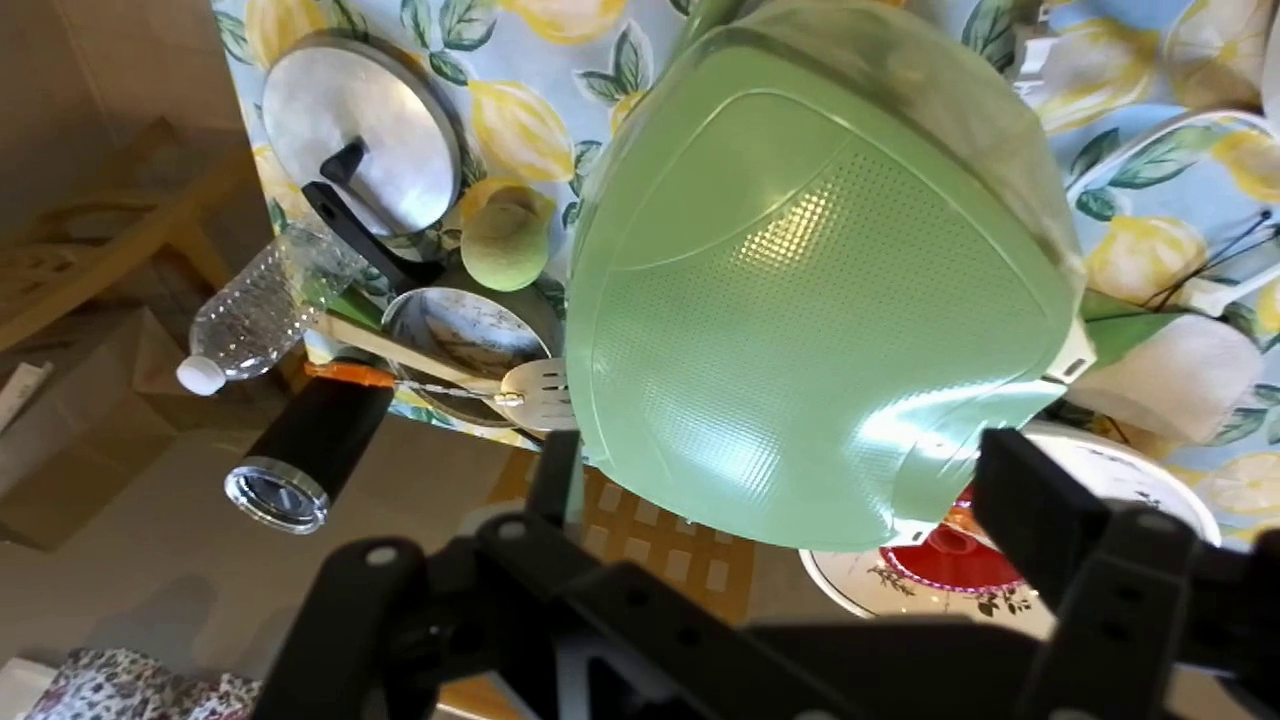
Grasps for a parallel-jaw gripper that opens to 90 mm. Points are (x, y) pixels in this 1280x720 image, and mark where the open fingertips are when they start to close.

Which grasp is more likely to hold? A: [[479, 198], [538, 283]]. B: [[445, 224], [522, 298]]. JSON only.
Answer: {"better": "A", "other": "slips"}

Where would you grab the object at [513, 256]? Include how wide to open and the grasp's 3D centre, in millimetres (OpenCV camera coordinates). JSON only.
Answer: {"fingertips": [[466, 204], [548, 278]], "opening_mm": 83, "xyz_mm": [-107, -96, 571]}

